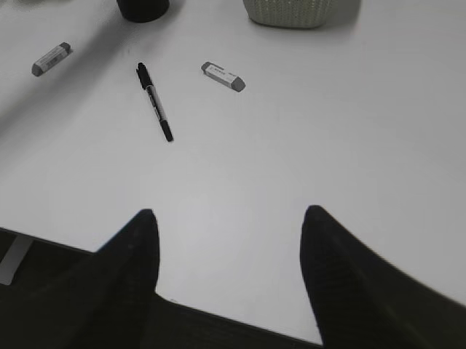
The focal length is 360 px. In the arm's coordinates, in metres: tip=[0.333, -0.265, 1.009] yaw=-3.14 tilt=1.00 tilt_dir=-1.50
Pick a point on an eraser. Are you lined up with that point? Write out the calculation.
Eraser: pixel (211, 69)
Where the gripper would land, going straight down: (257, 330)
Error right in the picture ≈ -0.043 m
Error up in the picture ≈ 0.312 m
Picture right, in the arm's axes = (cos(yaw), sin(yaw)) = (cos(-3.14), sin(-3.14)) = (-1.000, -0.002)
Picture up, in the arm's axes = (-sin(yaw), cos(yaw)) = (0.002, -1.000)
Move = error right × picture right + error up × picture up = -0.043 × (-1.000, -0.002) + 0.312 × (0.002, -1.000) = (0.044, -0.312) m
New position = tip + move = (0.333, -0.265) + (0.044, -0.312) = (0.377, -0.577) m
Length of the move = √(0.044² + (-0.312)²) = 0.315 m
Lined up (within 0.02 m)? 0.315 ≥ 0.02, so no
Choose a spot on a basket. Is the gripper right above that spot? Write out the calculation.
Basket: pixel (290, 14)
Where the gripper would land, going straight down: (257, 330)
Error right in the picture ≈ 0.067 m
Error up in the picture ≈ 0.385 m
Picture right, in the arm's axes = (cos(yaw), sin(yaw)) = (cos(-3.14), sin(-3.14)) = (-1.000, -0.002)
Picture up, in the arm's axes = (-sin(yaw), cos(yaw)) = (0.002, -1.000)
Move = error right × picture right + error up × picture up = 0.067 × (-1.000, -0.002) + 0.385 × (0.002, -1.000) = (-0.066, -0.385) m
New position = tip + move = (0.333, -0.265) + (-0.066, -0.385) = (0.267, -0.650) m
Length of the move = √((-0.066)² + (-0.385)²) = 0.391 m
Lined up (within 0.02 m)? 0.391 ≥ 0.02, so no
